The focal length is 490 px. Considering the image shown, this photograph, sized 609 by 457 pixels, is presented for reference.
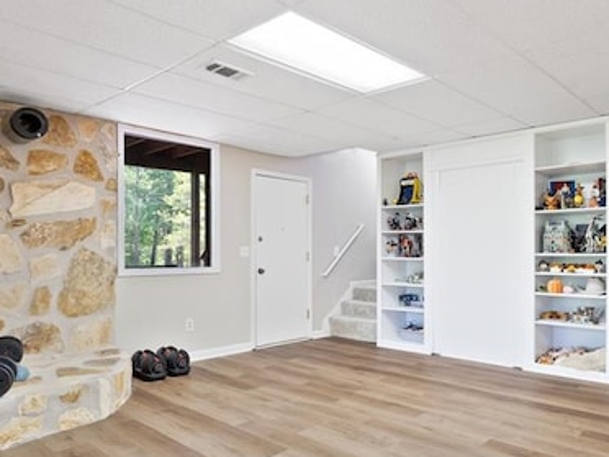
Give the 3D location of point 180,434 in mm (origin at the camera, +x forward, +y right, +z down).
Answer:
(3168, -754, 1295)

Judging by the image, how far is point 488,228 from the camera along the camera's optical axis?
4849 mm

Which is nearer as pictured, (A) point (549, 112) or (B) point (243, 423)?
(B) point (243, 423)

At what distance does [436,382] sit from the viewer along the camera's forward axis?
4.16 metres

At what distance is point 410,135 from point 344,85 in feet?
5.18

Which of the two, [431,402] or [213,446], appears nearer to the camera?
[213,446]

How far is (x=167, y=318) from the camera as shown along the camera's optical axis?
16.7 ft

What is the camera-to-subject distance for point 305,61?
10.7 ft

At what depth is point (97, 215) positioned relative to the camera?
469 cm

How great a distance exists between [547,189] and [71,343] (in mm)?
4632

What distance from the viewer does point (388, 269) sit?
5.90m

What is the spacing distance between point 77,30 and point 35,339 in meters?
2.66

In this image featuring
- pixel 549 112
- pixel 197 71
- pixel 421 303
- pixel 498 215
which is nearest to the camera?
pixel 197 71

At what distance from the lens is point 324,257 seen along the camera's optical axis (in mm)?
6593

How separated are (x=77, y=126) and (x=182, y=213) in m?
1.26

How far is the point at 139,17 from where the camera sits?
2.59m

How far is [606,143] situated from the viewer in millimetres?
4079

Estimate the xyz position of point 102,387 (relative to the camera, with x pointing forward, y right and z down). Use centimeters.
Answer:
(352, -135, 109)

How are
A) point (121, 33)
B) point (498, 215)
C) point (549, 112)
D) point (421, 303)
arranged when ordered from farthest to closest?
1. point (421, 303)
2. point (498, 215)
3. point (549, 112)
4. point (121, 33)

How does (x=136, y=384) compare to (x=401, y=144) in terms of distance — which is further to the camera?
(x=401, y=144)

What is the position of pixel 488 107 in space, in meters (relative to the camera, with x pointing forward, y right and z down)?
(3.87, 1.50, -0.98)

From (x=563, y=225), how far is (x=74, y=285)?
14.8 ft

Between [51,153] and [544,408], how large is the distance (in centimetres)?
443
